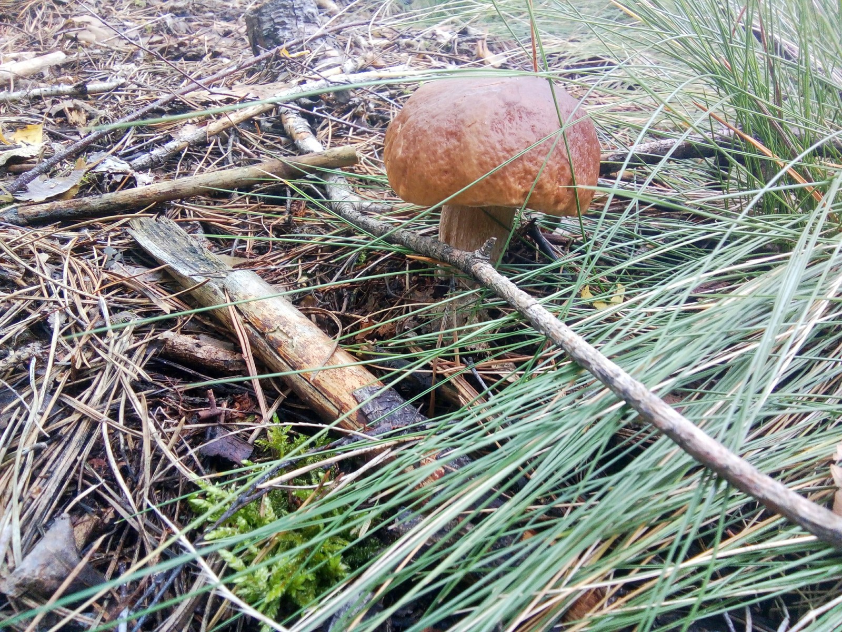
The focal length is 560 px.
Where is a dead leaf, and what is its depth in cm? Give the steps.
Pixel: (54, 185)
Edge pixels: (15, 199), (87, 172)
Size in pixels = √((87 - 15)² + (199 - 172)²) = 77 px
Real size ≈ 4.3 cm
Distance = focal length × real size / size in pixels = 560 × 4.3 / 77 = 31.3 cm
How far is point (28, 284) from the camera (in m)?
0.262
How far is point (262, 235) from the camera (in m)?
0.332
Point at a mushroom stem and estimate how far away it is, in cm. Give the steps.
Pixel: (475, 227)
Edge pixels: (439, 226), (511, 227)
Size in pixels = √((511 - 439)² + (227 - 226)²) = 72 px
Real size ≈ 3.5 cm
Distance = focal length × real size / size in pixels = 560 × 3.5 / 72 = 27.2 cm
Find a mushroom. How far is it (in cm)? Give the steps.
Pixel: (486, 154)
Edge pixels: (383, 155), (599, 154)
Size in pixels = √((599 - 383)² + (155 - 154)²) = 216 px
Real size ≈ 8.6 cm
Distance = focal length × real size / size in pixels = 560 × 8.6 / 216 = 22.3 cm
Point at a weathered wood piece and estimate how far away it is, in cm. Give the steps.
Pixel: (263, 324)
Edge pixels: (140, 217), (372, 420)
Size in pixels = √((372 - 140)² + (420 - 217)²) = 308 px
Real size ≈ 13.5 cm
Distance = focal length × real size / size in pixels = 560 × 13.5 / 308 = 24.5 cm
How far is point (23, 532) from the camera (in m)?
0.188
